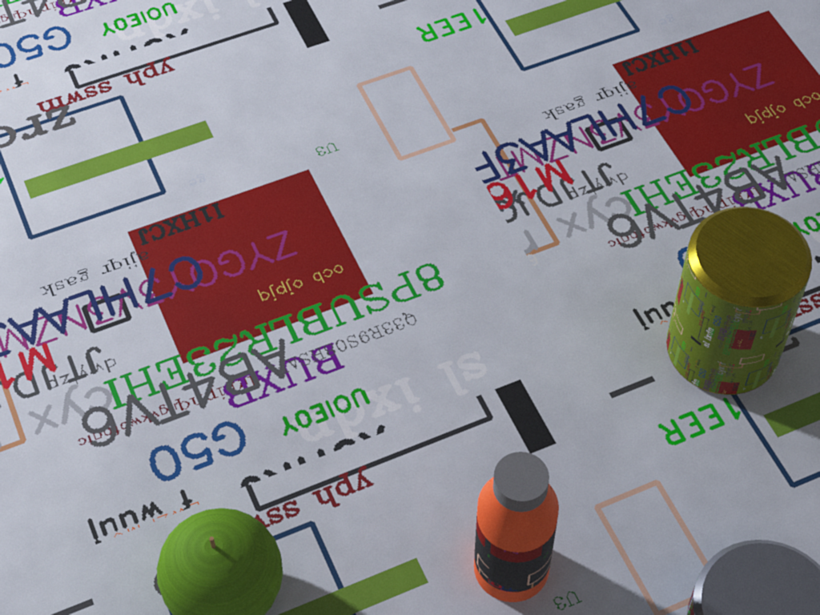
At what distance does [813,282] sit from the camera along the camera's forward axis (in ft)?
3.44

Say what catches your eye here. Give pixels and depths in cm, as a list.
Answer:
- bottle (516, 528): 84.8 cm

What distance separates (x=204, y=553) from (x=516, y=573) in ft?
0.58

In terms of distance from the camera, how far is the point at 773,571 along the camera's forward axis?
89.4 centimetres

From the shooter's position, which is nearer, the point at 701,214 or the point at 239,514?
the point at 239,514

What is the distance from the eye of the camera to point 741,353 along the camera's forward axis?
37.54 inches

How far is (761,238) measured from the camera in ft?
3.06

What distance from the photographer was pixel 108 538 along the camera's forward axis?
3.108ft

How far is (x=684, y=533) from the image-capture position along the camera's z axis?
3.102 feet

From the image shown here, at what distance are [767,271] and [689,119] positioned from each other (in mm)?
239

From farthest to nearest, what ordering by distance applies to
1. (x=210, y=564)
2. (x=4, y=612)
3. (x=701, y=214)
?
(x=701, y=214) → (x=4, y=612) → (x=210, y=564)

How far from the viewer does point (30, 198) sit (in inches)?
43.07

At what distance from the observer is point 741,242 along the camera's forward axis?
36.66 inches

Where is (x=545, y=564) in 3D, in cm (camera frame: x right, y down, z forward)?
(7.9, 14.9, 89.6)

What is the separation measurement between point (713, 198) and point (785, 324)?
0.17m

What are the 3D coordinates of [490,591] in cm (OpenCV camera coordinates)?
(4.8, 16.9, 91.9)

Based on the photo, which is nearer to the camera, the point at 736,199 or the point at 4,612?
the point at 4,612

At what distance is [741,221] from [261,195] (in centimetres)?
34.4
